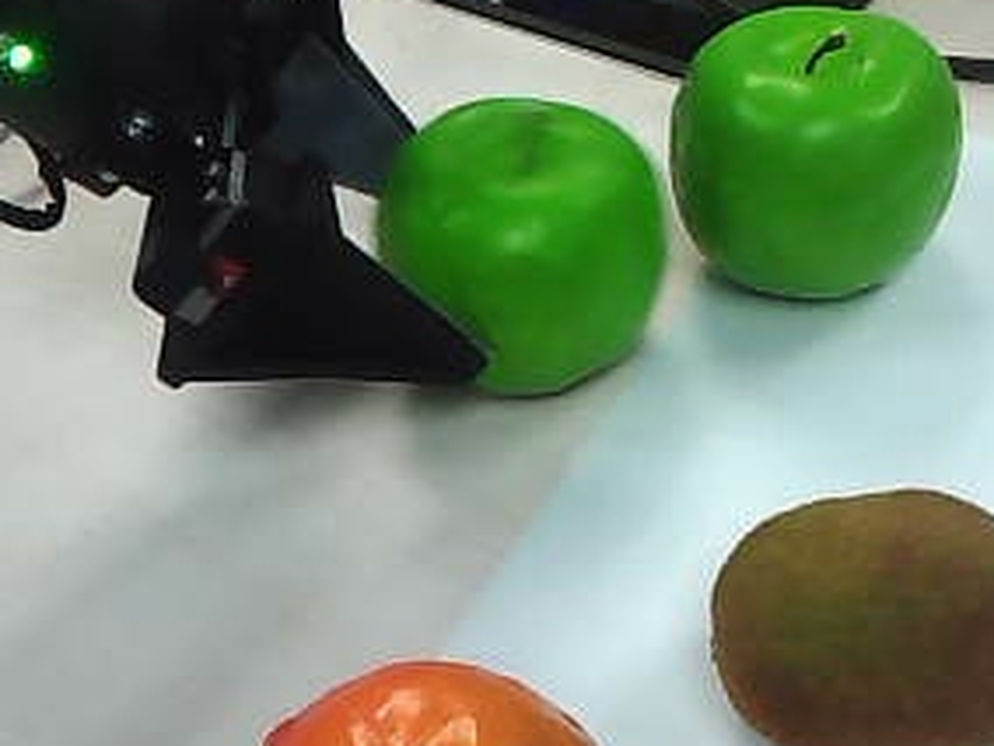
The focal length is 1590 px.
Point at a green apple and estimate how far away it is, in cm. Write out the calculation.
Pixel: (817, 113)
Edges: (815, 8), (815, 295)
Size in the image = 295 - 8 = 287 px
Real size ≈ 7.9 cm
Depth = focal length × real size / size in the image = 1590 × 7.9 / 287 = 43.8 cm
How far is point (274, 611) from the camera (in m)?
0.40
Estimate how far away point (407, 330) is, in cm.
40.7
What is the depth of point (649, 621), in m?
0.38
